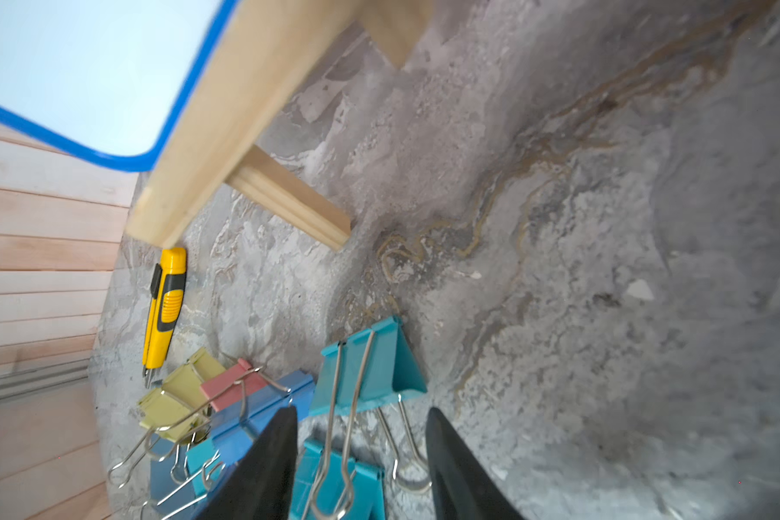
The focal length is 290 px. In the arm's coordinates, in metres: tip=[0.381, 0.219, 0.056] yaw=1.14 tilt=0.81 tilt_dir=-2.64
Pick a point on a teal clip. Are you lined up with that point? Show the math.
Teal clip: at (372, 365)
Going straight down, the gripper lands at: (417, 384)
Offset right in the image ≈ -0.020 m
Offset up in the image ≈ 0.004 m
Image right, in the arm's axes = (cos(yaw), sin(yaw)) = (cos(1.14), sin(1.14)) = (0.418, 0.909)
Image up, in the arm's axes = (-sin(yaw), cos(yaw)) = (-0.909, 0.418)
Move = offset right × image right + offset up × image up = -0.020 × (0.418, 0.909) + 0.004 × (-0.909, 0.418) = (-0.012, -0.017) m
Target = tip + move = (0.381, 0.219) + (-0.012, -0.017) = (0.369, 0.202) m
Length of the move = √((-0.012)² + (-0.017)²) = 0.021 m
Lined up (within 0.02 m)? 0.021 ≥ 0.02, so no
